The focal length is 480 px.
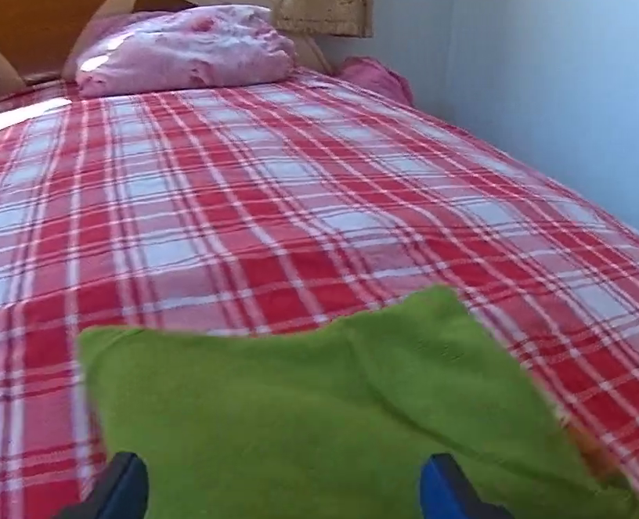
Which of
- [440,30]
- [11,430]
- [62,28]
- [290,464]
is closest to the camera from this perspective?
[290,464]

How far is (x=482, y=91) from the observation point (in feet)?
6.08

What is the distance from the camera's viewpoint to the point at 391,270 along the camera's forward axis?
39.2 centimetres

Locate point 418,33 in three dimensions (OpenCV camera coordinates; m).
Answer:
(0.432, -0.979, 1.865)

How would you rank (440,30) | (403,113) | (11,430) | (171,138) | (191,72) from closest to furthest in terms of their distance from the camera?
(11,430) < (171,138) < (403,113) < (191,72) < (440,30)

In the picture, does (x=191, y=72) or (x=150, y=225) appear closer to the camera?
(x=150, y=225)

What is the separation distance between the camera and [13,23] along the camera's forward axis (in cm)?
116.0

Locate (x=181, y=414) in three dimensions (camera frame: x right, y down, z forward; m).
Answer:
(-0.056, 0.062, 0.180)

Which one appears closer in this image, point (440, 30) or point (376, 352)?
point (376, 352)

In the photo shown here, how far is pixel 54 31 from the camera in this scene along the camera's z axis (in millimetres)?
1243

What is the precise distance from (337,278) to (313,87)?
2.909 ft

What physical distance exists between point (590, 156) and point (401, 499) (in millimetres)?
1617

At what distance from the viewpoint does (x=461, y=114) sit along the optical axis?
2005 millimetres

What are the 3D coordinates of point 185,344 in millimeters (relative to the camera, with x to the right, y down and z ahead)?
(-68, 43, 234)

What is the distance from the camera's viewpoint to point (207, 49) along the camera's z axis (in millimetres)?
1115

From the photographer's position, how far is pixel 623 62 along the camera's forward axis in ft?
3.95

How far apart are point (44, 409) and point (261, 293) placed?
0.17m

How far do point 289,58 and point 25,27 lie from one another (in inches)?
33.98

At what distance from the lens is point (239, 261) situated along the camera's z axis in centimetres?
37.3

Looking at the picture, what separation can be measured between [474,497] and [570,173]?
1.72 metres

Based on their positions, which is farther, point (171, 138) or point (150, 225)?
point (171, 138)

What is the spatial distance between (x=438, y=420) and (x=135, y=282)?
24.7cm

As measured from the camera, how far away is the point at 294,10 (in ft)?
4.94
